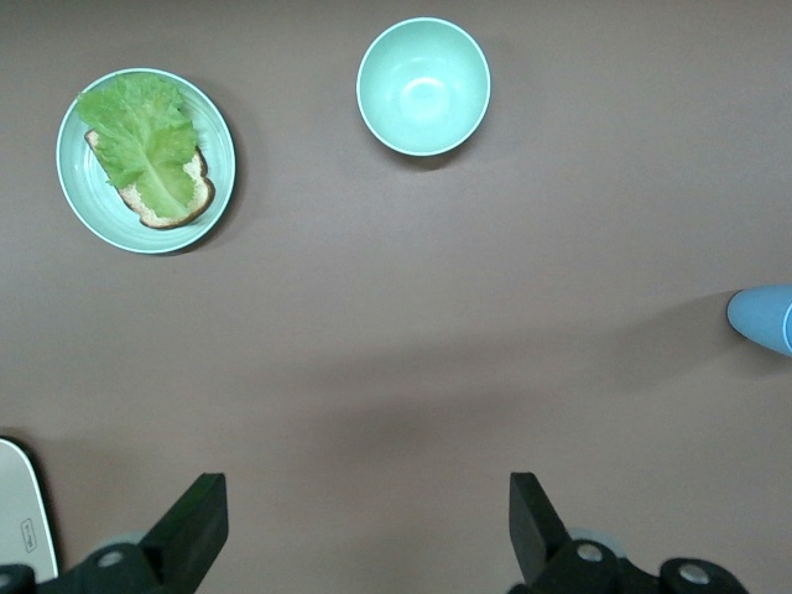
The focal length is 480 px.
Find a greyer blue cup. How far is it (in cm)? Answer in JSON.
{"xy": [760, 309], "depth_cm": 49.4}
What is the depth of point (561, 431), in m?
0.579
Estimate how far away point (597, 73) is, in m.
0.529
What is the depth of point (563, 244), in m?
0.552
